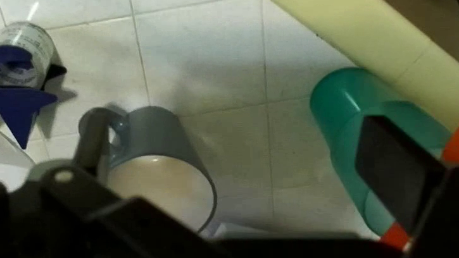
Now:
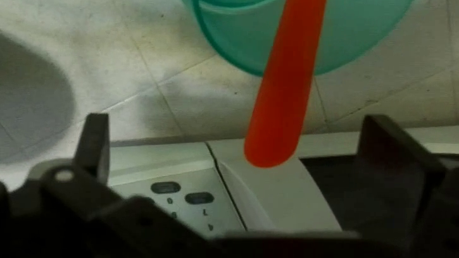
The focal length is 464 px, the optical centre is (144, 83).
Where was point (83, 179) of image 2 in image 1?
on the gripper
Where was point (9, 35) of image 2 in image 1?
[198, 141]
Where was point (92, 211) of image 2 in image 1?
on the gripper
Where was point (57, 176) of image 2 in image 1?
on the gripper
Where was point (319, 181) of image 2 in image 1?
out of view
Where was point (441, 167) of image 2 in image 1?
on the gripper
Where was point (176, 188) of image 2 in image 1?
out of view
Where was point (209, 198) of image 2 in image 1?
out of view
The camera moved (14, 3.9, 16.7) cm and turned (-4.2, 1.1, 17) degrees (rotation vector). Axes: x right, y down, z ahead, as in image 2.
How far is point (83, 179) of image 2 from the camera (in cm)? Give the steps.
Match in image 1: it moves with the camera, so can't triangulate
Depth by eye ~ 11.4 cm
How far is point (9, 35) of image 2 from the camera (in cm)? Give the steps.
Match in image 1: (198, 141)
Lens distortion: small
Without the rotation = (198, 141) rotated by (4.2, -1.1, -17) degrees = (198, 90)
Shift in x = 198 - 9 = 189 px
Pixels from centre = 198 - 144 = 54 px
Depth = (focal length * move right - pixels from centre * move ahead) / shift = (464 * 14 - 54 * 16.7) / 189 = (6496 - 901.8) / 189 = 5594.2 / 189 = 29.6 cm
